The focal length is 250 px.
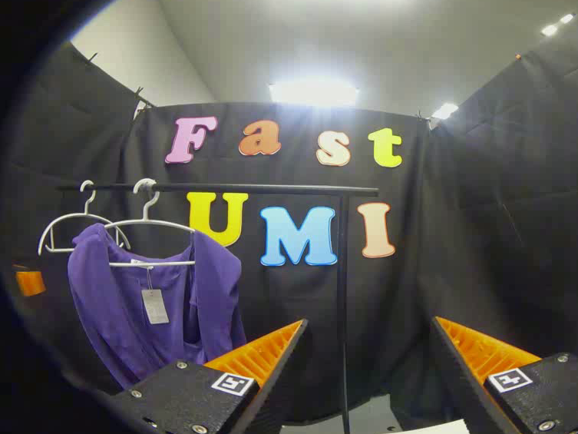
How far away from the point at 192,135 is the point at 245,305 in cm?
107.3

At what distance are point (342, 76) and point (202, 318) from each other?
132.83 inches

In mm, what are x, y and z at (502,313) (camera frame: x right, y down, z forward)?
(652, 380, 512)

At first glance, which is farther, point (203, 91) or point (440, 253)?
point (203, 91)

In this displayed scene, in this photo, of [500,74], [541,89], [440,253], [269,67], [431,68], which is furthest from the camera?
[269,67]

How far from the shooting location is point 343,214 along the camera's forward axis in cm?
42.6

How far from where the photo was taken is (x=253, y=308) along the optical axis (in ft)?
3.507

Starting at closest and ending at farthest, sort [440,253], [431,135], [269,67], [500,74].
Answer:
[500,74] < [440,253] < [431,135] < [269,67]

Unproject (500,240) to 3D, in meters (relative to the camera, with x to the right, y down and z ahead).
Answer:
(0.675, 0.096, 0.575)

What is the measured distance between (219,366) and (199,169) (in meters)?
1.338

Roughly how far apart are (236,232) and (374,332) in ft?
2.890

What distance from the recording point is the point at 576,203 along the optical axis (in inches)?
10.52

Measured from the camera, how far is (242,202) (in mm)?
1245

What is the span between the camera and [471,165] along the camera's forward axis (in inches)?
30.38

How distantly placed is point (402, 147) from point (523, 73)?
0.900 m

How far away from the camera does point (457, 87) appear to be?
7.695ft

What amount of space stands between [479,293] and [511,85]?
906 mm

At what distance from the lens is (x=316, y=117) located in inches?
52.76

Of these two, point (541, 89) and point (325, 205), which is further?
point (325, 205)

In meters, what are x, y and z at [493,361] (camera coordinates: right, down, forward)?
(0.079, 0.075, 0.060)

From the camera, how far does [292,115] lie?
1347mm

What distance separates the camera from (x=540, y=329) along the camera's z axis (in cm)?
32.8

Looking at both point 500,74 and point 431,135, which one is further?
point 431,135
